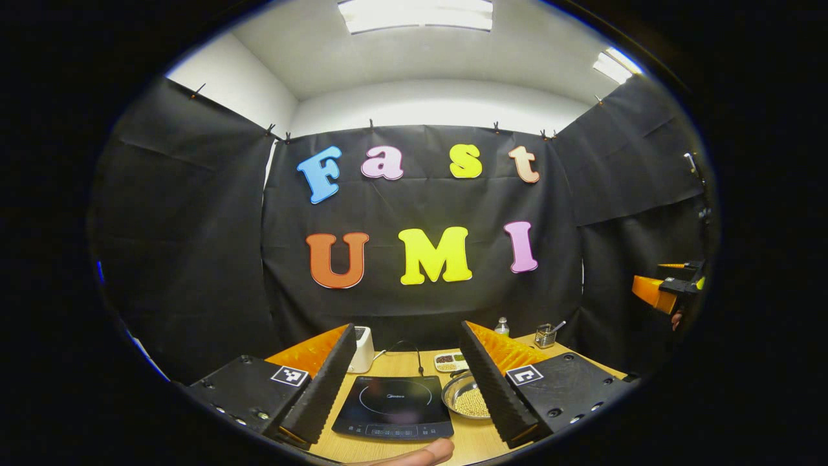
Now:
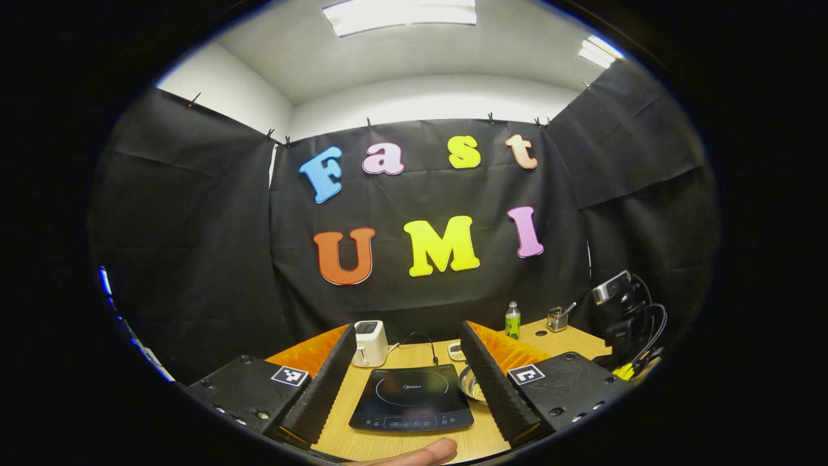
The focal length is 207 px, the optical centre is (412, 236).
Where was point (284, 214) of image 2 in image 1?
[279, 213]
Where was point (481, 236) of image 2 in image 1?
[476, 249]
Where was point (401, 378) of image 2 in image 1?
[386, 386]
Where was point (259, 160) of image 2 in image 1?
[258, 156]
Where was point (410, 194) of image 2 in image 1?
[407, 201]
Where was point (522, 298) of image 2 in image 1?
[512, 313]
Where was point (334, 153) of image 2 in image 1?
[333, 152]
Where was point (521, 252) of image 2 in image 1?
[514, 267]
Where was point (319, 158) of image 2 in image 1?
[318, 157]
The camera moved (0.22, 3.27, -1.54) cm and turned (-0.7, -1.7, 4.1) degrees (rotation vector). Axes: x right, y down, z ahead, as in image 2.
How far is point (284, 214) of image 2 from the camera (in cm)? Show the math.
Same point in image 1: (279, 213)
Lens distortion: too large to triangulate
Estimated depth ≈ 96.8 cm
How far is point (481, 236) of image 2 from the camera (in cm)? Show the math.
Same point in image 1: (476, 249)
Lens distortion: small
Without the rotation = (476, 249) rotated by (0.7, 1.7, -4.1) degrees = (483, 242)
Disparity in y = 242 - 236 = 6 px, too small to triangulate
Estimated depth ≈ 101.2 cm
